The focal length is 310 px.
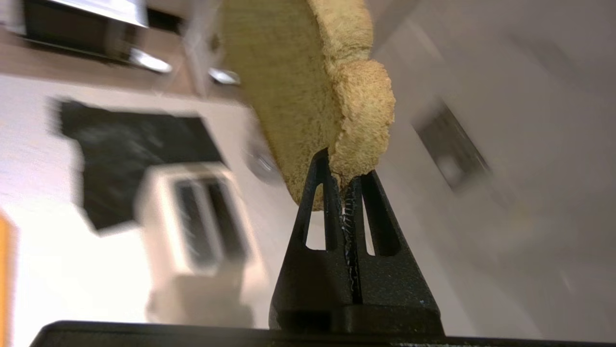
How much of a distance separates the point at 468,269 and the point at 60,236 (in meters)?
0.735

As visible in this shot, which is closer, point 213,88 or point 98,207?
point 98,207

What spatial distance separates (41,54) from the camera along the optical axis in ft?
4.671

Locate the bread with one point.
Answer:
(308, 91)

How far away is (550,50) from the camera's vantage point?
1.709ft

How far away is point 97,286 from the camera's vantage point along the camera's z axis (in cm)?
46.8

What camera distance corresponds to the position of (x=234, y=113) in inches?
31.26

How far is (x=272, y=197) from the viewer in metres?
0.724

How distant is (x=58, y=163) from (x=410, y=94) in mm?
713

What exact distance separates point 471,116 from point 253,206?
1.610 feet

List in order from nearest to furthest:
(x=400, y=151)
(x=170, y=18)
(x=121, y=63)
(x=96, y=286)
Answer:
1. (x=96, y=286)
2. (x=400, y=151)
3. (x=121, y=63)
4. (x=170, y=18)

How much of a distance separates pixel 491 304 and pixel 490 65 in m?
0.465

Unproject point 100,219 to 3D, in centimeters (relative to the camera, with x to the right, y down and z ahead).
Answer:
(-34.7, 7.6, 51.5)

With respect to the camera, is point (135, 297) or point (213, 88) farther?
point (213, 88)

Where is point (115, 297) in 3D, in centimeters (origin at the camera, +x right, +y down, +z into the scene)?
(-29.6, 19.0, 47.4)

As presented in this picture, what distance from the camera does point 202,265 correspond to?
40.6 centimetres

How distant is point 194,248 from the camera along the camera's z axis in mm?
411

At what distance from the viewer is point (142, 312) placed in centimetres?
48.1
